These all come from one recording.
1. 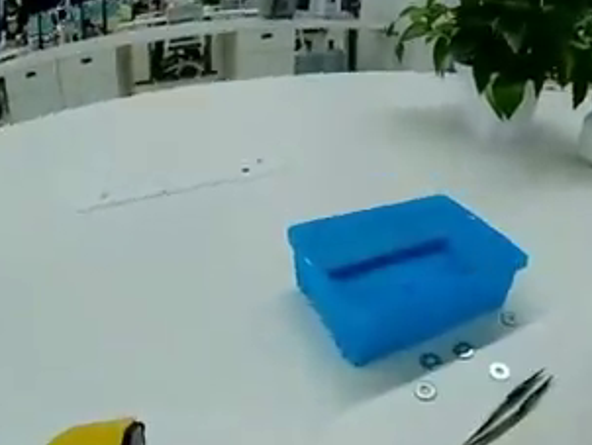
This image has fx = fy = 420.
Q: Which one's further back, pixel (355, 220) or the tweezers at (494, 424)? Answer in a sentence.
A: Of pixel (355, 220) and the tweezers at (494, 424), the more remote from the camera is pixel (355, 220).
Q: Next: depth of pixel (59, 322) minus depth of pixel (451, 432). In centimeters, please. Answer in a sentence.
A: How much farther pixel (59, 322) is than pixel (451, 432) from the camera: 9.4 centimetres.
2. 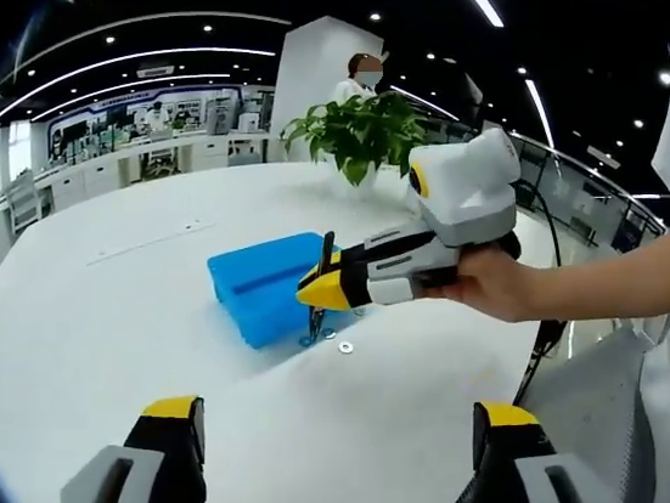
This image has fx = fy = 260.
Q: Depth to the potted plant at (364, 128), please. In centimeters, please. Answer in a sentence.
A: Along the camera's viewing axis, the potted plant at (364, 128) is 55.4 centimetres out.
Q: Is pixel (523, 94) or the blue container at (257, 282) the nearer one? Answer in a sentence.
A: Depth-wise, of pixel (523, 94) and the blue container at (257, 282), the nearer is the blue container at (257, 282).
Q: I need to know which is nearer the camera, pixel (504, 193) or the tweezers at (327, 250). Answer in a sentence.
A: In the comparison between pixel (504, 193) and the tweezers at (327, 250), the closer to the camera is pixel (504, 193).
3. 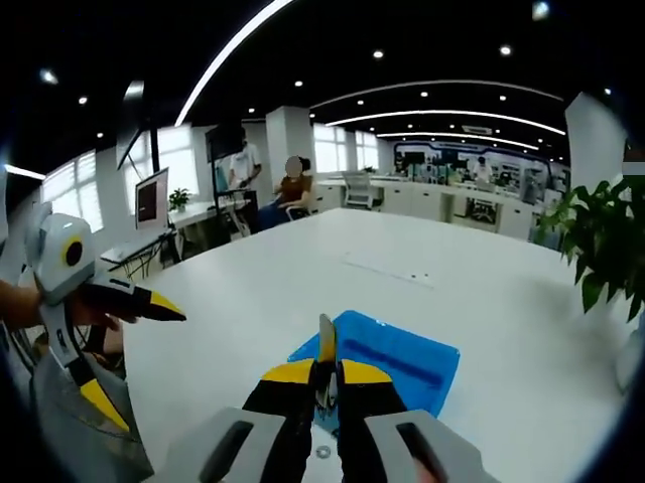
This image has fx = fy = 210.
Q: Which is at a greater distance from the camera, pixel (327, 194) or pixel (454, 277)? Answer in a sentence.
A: Looking at pixel (327, 194) and pixel (454, 277), the one further back is pixel (327, 194).
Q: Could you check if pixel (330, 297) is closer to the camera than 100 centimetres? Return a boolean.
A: True
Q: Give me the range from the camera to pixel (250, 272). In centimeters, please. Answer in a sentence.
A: Pixel (250, 272) is at a depth of 53.8 centimetres.
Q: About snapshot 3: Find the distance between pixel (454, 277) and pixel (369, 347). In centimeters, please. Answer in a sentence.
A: The Euclidean distance from pixel (454, 277) to pixel (369, 347) measures 30.2 centimetres.
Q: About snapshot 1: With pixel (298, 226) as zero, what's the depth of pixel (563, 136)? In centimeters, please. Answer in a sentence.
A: The front-to-back separation from pixel (298, 226) back to pixel (563, 136) is 37.0 centimetres.
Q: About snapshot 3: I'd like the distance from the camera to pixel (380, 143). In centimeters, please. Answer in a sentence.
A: Seen from the camera, pixel (380, 143) lies at a depth of 473.2 centimetres.
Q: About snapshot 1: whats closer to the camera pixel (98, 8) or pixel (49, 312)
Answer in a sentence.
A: In the comparison between pixel (98, 8) and pixel (49, 312), the closer to the camera is pixel (49, 312).
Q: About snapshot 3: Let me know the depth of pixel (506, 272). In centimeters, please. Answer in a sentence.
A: The distance between the lens and pixel (506, 272) is 41.7 centimetres.
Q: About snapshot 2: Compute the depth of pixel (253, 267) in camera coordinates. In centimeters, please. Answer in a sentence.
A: Pixel (253, 267) lies at roughly 32.6 centimetres from the camera.
